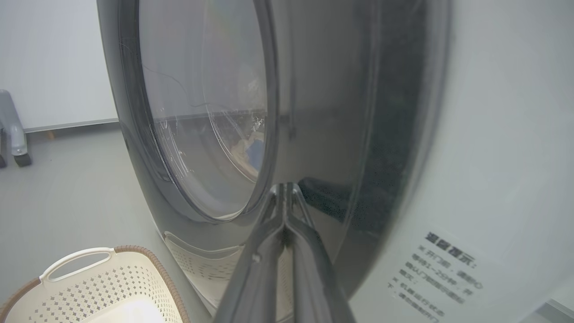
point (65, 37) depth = 76.1 cm.
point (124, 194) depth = 70.9 cm.
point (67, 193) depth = 64.9 cm.
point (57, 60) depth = 77.7 cm.
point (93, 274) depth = 35.2 cm.
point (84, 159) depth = 80.2 cm.
